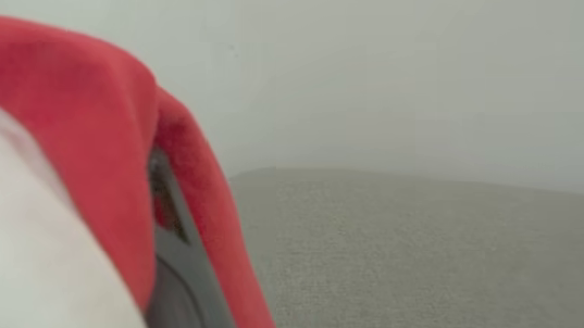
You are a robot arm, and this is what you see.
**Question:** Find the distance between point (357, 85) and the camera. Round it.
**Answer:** 69 centimetres

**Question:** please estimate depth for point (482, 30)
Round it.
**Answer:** 67 centimetres

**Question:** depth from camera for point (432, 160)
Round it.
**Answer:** 75 centimetres

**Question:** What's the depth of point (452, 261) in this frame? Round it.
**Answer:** 45 centimetres

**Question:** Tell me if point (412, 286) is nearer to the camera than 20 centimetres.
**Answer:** No

